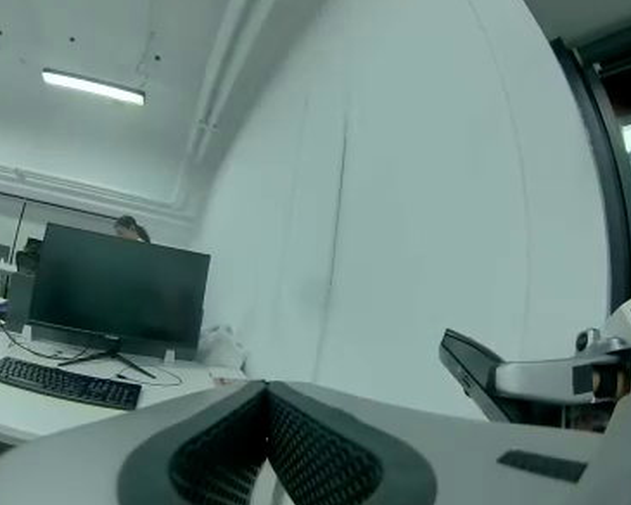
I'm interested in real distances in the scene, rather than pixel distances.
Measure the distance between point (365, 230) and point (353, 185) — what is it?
0.154 metres

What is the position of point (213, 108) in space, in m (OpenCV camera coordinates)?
(-0.989, -1.494, 2.324)

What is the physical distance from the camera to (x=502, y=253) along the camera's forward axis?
36.6cm

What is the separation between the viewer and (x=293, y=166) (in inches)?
43.96

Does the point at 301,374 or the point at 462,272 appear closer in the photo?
the point at 462,272

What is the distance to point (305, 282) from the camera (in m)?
0.810

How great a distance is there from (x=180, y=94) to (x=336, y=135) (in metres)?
2.697

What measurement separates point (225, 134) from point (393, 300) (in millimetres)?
3102

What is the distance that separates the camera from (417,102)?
56.6cm

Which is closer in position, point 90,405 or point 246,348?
point 90,405

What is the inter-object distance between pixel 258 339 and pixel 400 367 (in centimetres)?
67.8

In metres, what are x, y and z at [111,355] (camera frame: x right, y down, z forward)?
(-0.713, 0.376, 0.713)

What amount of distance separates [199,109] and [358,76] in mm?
2130

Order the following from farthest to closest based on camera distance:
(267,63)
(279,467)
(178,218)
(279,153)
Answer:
(178,218) → (267,63) → (279,153) → (279,467)

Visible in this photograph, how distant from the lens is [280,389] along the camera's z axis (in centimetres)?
9.8

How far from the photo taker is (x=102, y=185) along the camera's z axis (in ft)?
8.462

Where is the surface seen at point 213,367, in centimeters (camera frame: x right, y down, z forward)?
(-39.6, 46.7, 93.7)

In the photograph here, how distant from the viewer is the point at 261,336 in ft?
3.225

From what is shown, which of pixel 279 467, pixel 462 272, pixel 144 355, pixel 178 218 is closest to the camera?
pixel 279 467

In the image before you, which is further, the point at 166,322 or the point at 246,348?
the point at 246,348

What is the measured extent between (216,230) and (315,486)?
245.8 cm

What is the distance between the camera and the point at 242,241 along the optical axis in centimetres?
150.9

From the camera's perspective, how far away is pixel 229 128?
2.846 metres
